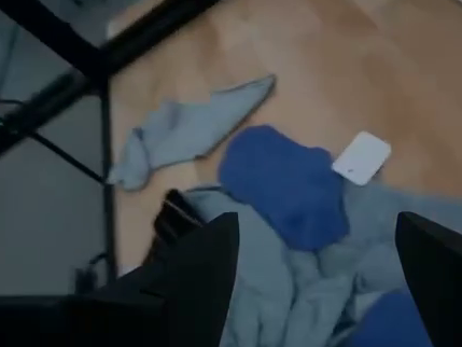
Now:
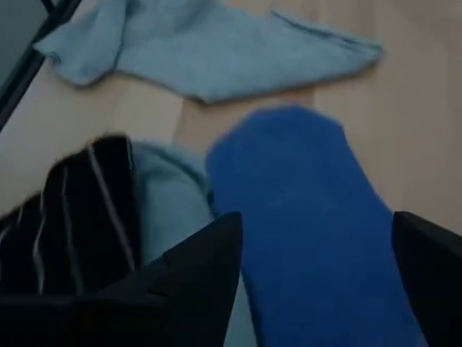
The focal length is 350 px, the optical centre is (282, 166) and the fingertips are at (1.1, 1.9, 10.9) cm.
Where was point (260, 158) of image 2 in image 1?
[241, 162]
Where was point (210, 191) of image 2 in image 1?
[228, 191]
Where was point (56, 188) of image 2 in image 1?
[161, 230]
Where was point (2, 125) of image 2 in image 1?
[116, 228]
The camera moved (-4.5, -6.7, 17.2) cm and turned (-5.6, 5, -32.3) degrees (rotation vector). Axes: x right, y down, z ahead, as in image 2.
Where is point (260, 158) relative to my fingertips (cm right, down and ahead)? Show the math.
Same point in image 1: (241, 162)
Lens distortion: small
Without the rotation = (241, 162) rotated by (5.6, -5, 32.3) degrees = (229, 99)
Parallax in y = 99 - 158 = -59 px
Pixels from centre = 99 - 166 = -67 px
Depth = (focal length * move down - pixels from centre * move ahead) / parallax = (350 * (-6.7) - (-67) * 17.2) / (-59) = (-2345 - (-1152.4)) / (-59) = -1192.6 / (-59) = 20.2 cm
Right of the camera = (x - centre x) * depth / focal length = (260 - 282) * 20.2 / 350 = -1.3 cm
Down from the camera = (y - centre y) * depth / focal length = (158 - 166) * 20.2 / 350 = -0.5 cm
Offset = (right, down, depth) - fingertips = (-1.3, -0.5, 20.2) - (1.1, 1.9, 10.9) = (-2.4, -2.4, 9.3) cm
Would the fingertips close on that exact spot? no
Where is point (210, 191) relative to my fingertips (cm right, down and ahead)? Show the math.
Same point in image 1: (228, 191)
Lens distortion: small
Without the rotation = (228, 191) rotated by (5.6, -5, 32.3) degrees = (202, 117)
Parallax in y = 117 - 191 = -74 px
Pixels from centre = 117 - 166 = -49 px
Depth = (focal length * move down - pixels from centre * move ahead) / parallax = (350 * (-6.7) - (-49) * 17.2) / (-74) = (-2345 - (-842.8)) / (-74) = -1502.2 / (-74) = 20.3 cm
Right of the camera = (x - centre x) * depth / focal length = (210 - 282) * 20.3 / 350 = -4.2 cm
Down from the camera = (y - centre y) * depth / focal length = (191 - 166) * 20.3 / 350 = 1.4 cm
Offset = (right, down, depth) - fingertips = (-4.2, 1.4, 20.3) - (1.1, 1.9, 10.9) = (-5.3, -0.5, 9.4) cm
Would the fingertips close on that exact spot? no
